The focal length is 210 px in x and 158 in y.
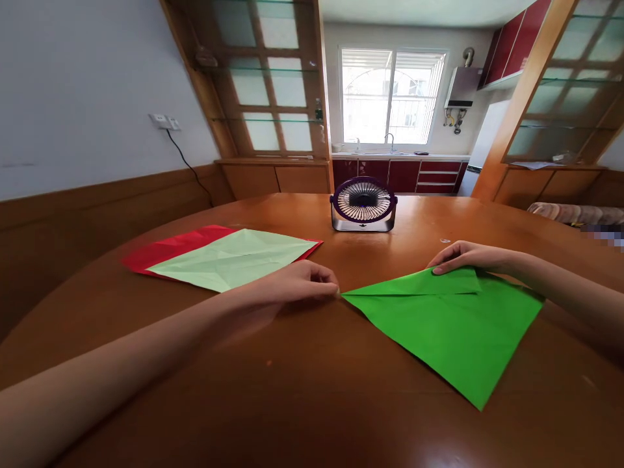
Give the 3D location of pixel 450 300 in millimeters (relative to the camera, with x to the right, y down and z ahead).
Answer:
(198, 129, 259)

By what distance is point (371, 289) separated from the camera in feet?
0.985

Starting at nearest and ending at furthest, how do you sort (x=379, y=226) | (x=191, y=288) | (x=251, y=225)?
(x=191, y=288) < (x=379, y=226) < (x=251, y=225)

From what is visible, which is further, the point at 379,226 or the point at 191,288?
the point at 379,226

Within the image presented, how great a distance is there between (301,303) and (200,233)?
1.202 ft

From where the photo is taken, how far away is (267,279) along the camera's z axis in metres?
0.256

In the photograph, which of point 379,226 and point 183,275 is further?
point 379,226

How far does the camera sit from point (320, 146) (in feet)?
5.939

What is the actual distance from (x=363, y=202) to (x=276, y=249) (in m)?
0.248

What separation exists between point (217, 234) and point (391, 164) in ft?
9.224

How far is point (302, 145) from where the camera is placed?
2.019 meters

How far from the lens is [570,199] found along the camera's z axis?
4.067ft

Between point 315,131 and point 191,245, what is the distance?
5.605 feet

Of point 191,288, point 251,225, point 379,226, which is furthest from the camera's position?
point 251,225

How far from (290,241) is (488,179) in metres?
2.007

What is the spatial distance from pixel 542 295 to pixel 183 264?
596 millimetres

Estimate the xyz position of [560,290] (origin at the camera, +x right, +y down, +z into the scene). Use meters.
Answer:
(0.315, 0.097, 0.195)

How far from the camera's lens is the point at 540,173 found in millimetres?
1308

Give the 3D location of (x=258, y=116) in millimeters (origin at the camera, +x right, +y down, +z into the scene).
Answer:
(-402, -1257, 1839)

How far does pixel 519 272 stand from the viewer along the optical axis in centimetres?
22.9

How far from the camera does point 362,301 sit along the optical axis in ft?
0.945

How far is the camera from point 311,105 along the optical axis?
5.290 ft

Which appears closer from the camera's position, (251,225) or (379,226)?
(379,226)
